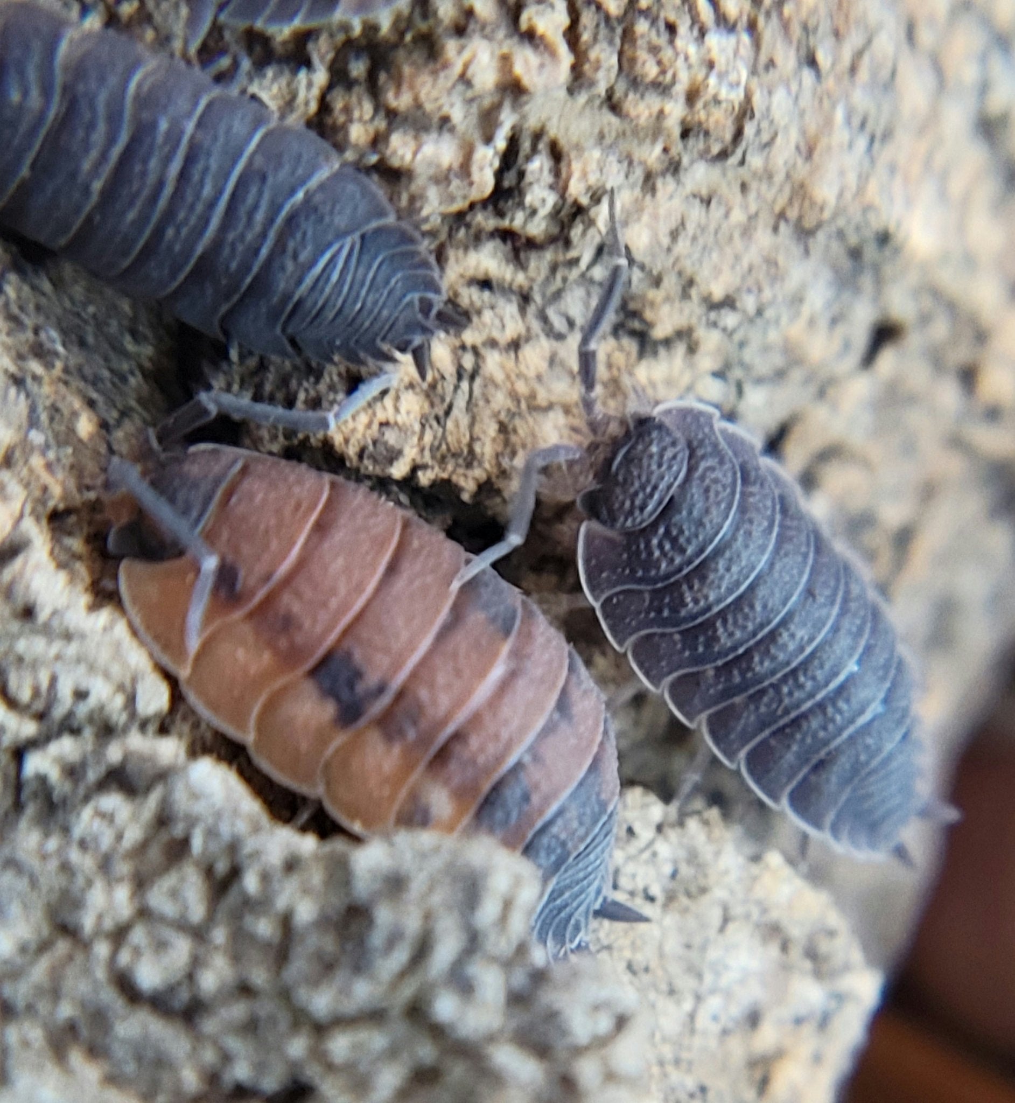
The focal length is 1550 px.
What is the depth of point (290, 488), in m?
0.029
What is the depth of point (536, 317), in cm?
3.1
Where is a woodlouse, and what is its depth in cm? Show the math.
Location: (743, 610)
Edges: (580, 346), (903, 853)
Span in the image = sqrt((903 - 580)**2 + (853 - 346)**2) = 601 px
Physical span ~ 1.3 cm
Distance from the camera = focal length * physical span / span in the image = 1550 * 1.3 / 601 = 3.4 cm
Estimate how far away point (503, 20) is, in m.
0.028
